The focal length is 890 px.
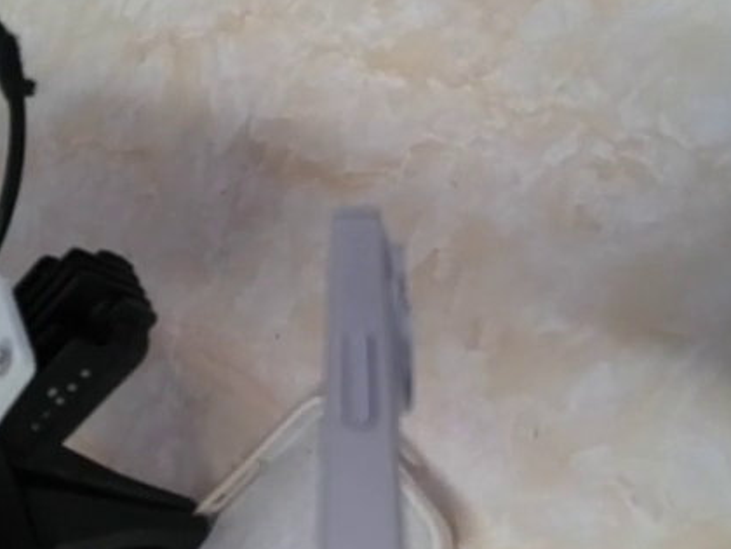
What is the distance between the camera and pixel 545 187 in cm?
29.4

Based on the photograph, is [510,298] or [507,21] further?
[507,21]

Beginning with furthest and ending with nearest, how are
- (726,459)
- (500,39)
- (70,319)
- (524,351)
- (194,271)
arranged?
(194,271), (500,39), (524,351), (726,459), (70,319)

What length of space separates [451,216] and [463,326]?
4.0 centimetres

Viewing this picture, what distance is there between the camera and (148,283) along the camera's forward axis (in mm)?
363

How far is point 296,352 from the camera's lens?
31.8 cm

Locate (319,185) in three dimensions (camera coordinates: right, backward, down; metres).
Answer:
(-0.018, -0.338, -0.034)

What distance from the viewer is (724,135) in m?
0.271

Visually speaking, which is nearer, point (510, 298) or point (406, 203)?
point (510, 298)

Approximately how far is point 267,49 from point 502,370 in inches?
7.11

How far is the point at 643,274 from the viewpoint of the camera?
0.882ft

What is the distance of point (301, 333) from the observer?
1.049ft

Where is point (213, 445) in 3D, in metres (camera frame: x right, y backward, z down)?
(-0.056, -0.321, 0.063)

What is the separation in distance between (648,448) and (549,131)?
0.113 m

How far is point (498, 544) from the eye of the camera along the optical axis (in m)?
0.261

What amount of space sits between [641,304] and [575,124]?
68 millimetres

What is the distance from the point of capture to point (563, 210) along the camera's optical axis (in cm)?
28.9

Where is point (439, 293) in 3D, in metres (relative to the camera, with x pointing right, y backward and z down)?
(0.025, -0.299, 0.006)

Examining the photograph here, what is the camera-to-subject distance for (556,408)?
26.8 cm

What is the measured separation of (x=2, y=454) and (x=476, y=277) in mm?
161

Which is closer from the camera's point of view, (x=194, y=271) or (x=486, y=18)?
(x=486, y=18)

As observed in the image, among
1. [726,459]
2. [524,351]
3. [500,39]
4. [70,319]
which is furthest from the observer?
[500,39]

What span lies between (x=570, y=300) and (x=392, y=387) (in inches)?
7.50
